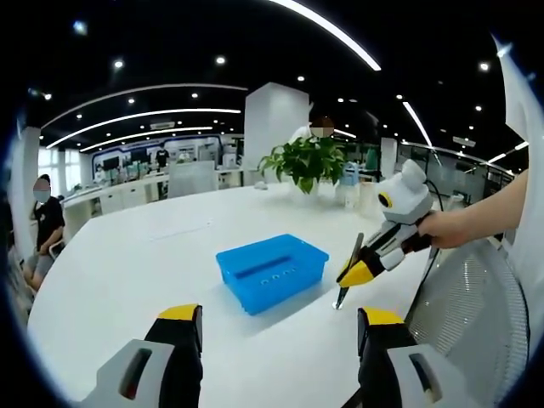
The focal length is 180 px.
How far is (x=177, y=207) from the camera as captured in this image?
2.464 feet

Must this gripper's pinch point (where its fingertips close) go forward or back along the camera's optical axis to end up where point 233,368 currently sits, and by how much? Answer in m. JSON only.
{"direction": "forward", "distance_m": 0.037}

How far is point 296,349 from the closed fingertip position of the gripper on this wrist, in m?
0.125

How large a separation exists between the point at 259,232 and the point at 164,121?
5.492 metres

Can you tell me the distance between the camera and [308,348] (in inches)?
7.33

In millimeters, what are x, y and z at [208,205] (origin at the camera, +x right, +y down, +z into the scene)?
(-341, -75, 797)

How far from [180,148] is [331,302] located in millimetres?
5473

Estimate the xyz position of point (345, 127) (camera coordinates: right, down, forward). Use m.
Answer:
(1.786, -2.584, 4.260)

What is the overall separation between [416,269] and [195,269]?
504mm

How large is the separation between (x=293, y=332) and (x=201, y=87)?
433.5cm

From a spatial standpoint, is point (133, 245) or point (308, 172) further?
point (308, 172)

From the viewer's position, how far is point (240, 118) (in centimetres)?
460.2

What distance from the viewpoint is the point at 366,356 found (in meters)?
0.066

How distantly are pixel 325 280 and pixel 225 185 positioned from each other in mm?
3481

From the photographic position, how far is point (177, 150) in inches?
167.69

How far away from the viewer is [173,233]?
1.618 ft

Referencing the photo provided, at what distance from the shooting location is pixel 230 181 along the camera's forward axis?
11.519 feet

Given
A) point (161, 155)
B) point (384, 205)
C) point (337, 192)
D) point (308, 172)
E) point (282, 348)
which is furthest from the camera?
point (161, 155)

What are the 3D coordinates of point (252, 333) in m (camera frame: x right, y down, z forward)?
(-0.039, 0.153, 0.208)

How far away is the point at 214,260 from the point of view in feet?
1.234

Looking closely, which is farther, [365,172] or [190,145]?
[190,145]

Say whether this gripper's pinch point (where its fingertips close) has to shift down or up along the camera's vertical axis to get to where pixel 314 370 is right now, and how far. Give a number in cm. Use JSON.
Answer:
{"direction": "down", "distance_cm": 11.5}

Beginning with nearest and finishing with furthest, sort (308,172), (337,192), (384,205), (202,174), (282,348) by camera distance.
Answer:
(282,348) → (384,205) → (308,172) → (337,192) → (202,174)

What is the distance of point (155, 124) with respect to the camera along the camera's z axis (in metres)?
3.700

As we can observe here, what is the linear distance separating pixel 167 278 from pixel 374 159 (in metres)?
1.935

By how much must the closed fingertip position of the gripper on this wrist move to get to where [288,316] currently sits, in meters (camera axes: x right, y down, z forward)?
(0.008, 0.083, 0.125)

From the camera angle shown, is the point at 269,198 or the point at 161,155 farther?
the point at 161,155
